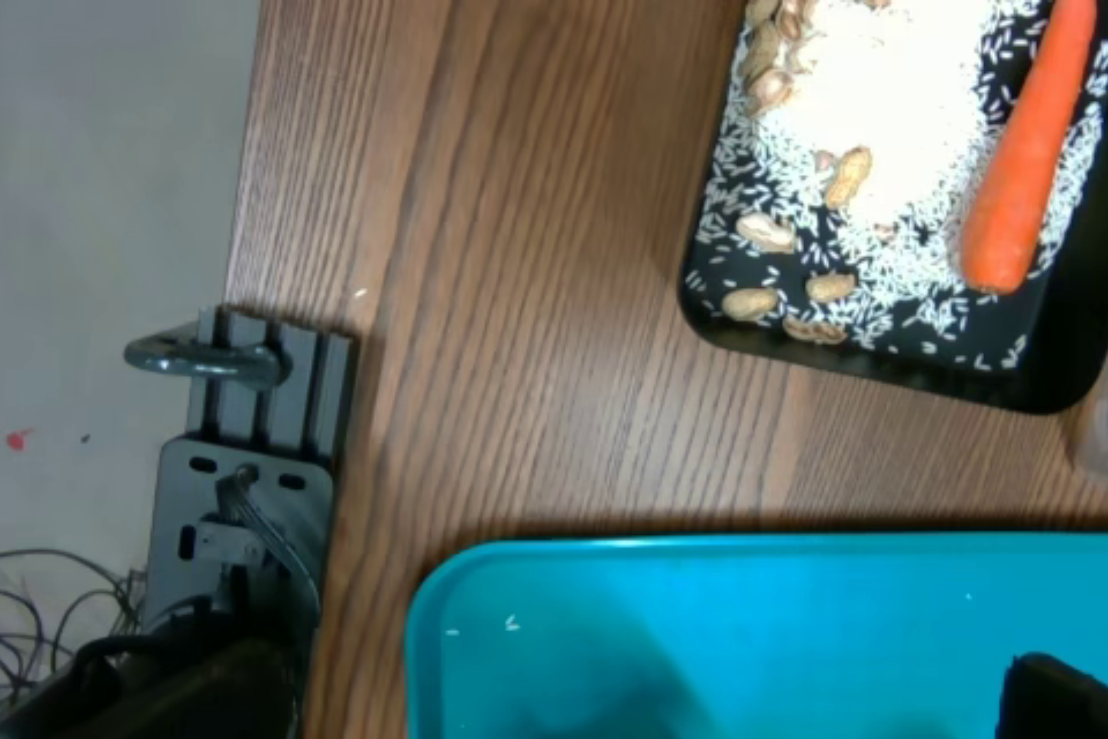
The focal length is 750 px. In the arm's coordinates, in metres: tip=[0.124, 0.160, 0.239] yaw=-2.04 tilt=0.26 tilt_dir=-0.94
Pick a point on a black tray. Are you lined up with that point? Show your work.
Black tray: at (1051, 322)
Spot straight below the gripper: (578, 368)
Error right in the picture ≈ 0.216 m
Error up in the picture ≈ 0.022 m
Picture right, in the arm's axes = (cos(yaw), sin(yaw)) = (cos(-2.04), sin(-2.04)) = (-0.452, -0.892)
Picture up, in the arm's axes = (-sin(yaw), cos(yaw)) = (0.892, -0.452)
Move = error right × picture right + error up × picture up = 0.216 × (-0.452, -0.892) + 0.022 × (0.892, -0.452) = (-0.078, -0.203) m
Goal = tip + move = (0.124, 0.160) + (-0.078, -0.203) = (0.046, -0.043) m
Length of the move = √((-0.078)² + (-0.203)²) = 0.217 m
Lined up (within 0.02 m)? 0.217 ≥ 0.02, so no
